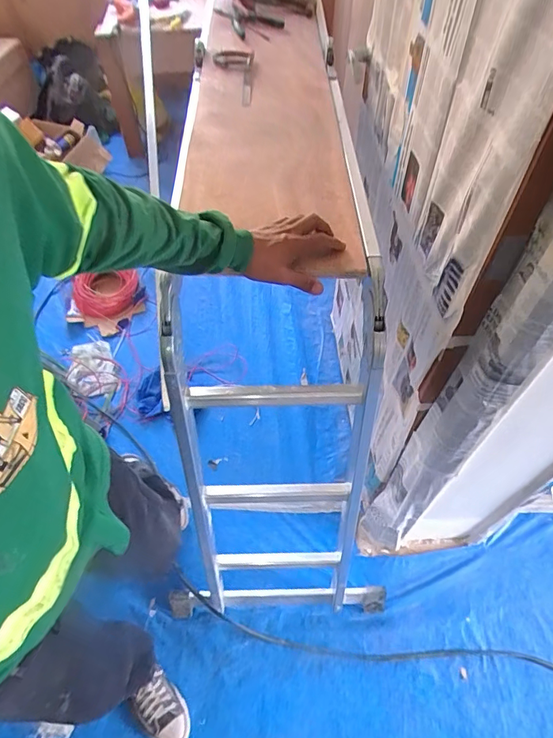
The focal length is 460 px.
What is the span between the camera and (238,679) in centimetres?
120.9

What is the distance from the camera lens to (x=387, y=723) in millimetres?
1160

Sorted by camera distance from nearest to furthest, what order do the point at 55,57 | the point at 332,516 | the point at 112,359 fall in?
the point at 332,516 < the point at 112,359 < the point at 55,57

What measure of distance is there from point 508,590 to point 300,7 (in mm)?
1754

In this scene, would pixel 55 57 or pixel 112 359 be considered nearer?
pixel 112 359

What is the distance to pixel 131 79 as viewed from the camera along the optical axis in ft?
6.966

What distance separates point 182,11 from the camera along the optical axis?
6.655ft

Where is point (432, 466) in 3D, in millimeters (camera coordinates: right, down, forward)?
(316, 198, 927)

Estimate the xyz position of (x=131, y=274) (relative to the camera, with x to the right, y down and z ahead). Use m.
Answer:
(-0.611, -0.397, 1.929)

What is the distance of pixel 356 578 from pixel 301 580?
16.3 cm

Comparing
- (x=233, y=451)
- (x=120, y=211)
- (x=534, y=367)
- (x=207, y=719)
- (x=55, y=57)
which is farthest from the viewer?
(x=55, y=57)

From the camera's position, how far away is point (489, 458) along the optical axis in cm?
96.2

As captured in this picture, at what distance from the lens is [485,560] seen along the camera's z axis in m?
1.353

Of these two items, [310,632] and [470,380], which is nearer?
[470,380]

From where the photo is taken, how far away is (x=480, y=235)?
58.2cm

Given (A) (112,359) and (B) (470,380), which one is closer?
(B) (470,380)

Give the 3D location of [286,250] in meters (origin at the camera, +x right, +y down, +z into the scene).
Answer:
(0.014, -0.177, 0.685)

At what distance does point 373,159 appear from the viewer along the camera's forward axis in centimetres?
109.2

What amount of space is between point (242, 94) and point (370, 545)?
4.129 feet

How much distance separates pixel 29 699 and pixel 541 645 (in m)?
1.251

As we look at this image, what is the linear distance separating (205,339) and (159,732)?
4.124 ft

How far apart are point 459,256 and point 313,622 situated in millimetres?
1077

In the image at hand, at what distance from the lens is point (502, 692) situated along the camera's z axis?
1.185 m
